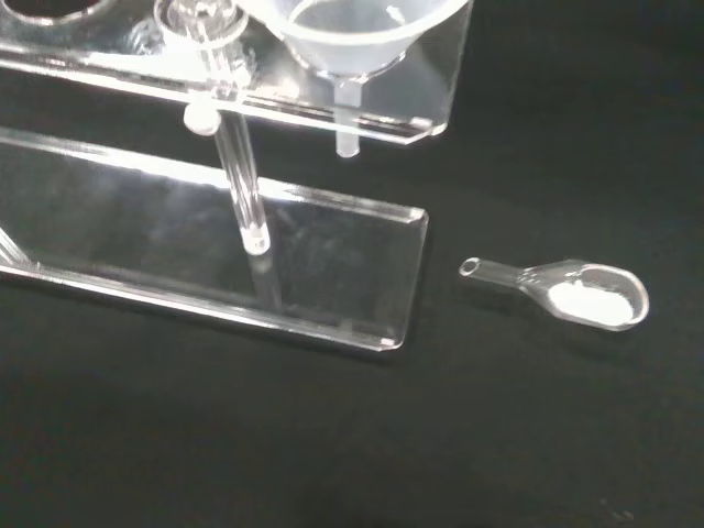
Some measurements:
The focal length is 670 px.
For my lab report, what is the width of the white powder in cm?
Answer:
1.9
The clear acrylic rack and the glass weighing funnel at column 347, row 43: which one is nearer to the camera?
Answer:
glass weighing funnel
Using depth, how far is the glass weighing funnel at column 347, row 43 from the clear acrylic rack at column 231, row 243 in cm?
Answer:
22.8
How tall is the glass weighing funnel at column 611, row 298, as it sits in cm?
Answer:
1.6
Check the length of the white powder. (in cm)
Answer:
4.8
